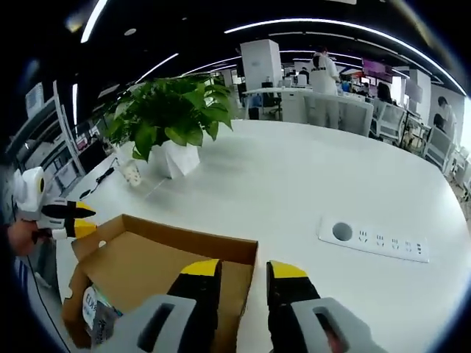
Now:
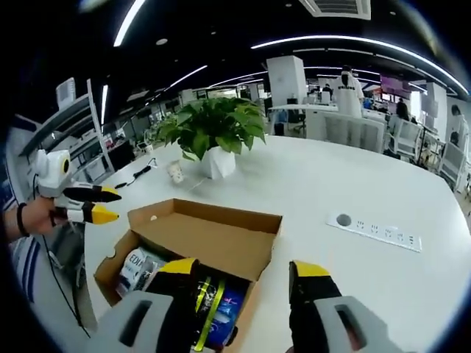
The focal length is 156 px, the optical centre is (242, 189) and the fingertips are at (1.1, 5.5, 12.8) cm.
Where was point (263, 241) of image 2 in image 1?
[239, 276]
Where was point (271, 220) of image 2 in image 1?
[245, 247]
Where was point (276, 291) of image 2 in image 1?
[255, 342]
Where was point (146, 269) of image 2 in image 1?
[99, 317]
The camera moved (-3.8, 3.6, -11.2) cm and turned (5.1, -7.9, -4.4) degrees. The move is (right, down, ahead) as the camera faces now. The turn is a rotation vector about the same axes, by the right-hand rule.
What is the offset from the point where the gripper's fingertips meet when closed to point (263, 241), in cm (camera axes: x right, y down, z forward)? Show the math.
Match in image 1: (239, 276)
Lens distortion: too large to triangulate
Depth ≈ 27.4 cm
Right of the camera ≈ 3.9 cm
Down from the camera ≈ 9.6 cm
Offset = (right, down, depth) − fingertips = (3.9, 9.6, 27.4) − (1.1, 5.5, 12.8) = (2.8, 4.1, 14.6) cm
Would the fingertips close on that exact spot? no
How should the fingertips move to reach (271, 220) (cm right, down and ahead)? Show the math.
Match in image 1: (245, 247)
Lens distortion: small
Without the rotation = (245, 247) rotated by (-5.1, 7.9, 4.4) degrees = (262, 265)
Disparity in y = 265 − 220 = 45 px
Pixels from centre = 265 − 189 = 76 px
Depth = (focal length × move down − pixels from centre × move ahead) ÷ disparity = (156 × 3.6 − 76 × (-11.2)) ÷ 45 = (561.6 − (-851.2)) ÷ 45 = 1412.8 ÷ 45 = 31.4 cm
Right of the camera ≈ 6.0 cm
Down from the camera ≈ 6.5 cm
Offset = (right, down, depth) − fingertips = (6.0, 6.5, 31.4) − (1.1, 5.5, 12.8) = (4.9, 1.0, 18.6) cm
Would the fingertips close on that exact spot? no
